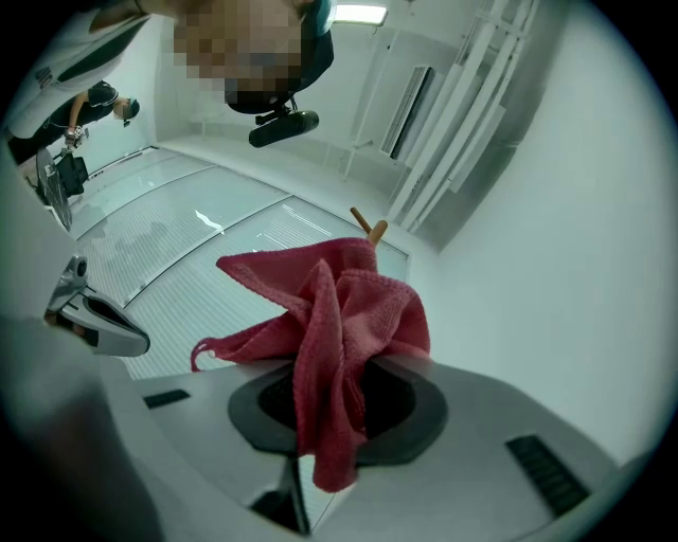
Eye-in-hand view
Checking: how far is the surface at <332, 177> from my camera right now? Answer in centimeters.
about 178.4 centimeters

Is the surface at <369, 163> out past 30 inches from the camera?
yes

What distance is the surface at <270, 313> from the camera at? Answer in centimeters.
about 59.5 centimeters

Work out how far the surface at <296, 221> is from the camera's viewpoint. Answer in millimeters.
about 1022 millimeters

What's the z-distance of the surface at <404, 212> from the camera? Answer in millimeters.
about 1440 millimeters

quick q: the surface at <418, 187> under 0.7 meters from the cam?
no

